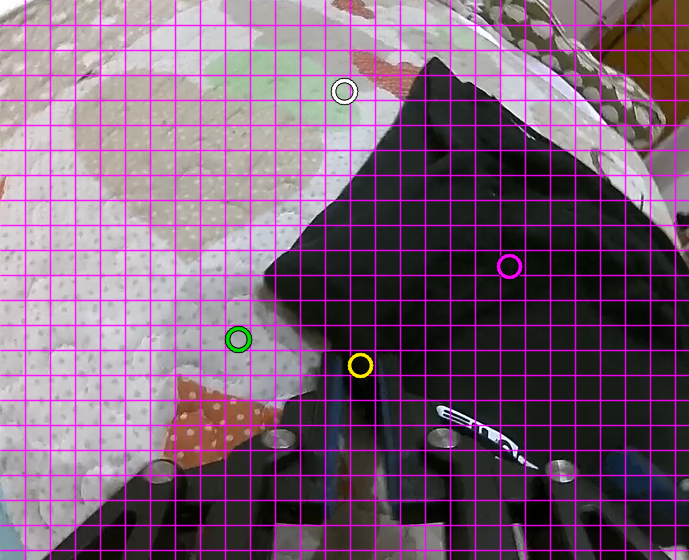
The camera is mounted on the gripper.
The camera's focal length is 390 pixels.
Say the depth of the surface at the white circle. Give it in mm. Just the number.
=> 224
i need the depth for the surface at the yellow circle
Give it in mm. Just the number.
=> 125
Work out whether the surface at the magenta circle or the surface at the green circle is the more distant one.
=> surface at the magenta circle
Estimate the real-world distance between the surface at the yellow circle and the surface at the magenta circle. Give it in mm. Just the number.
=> 94
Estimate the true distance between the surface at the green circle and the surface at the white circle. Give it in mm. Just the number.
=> 175
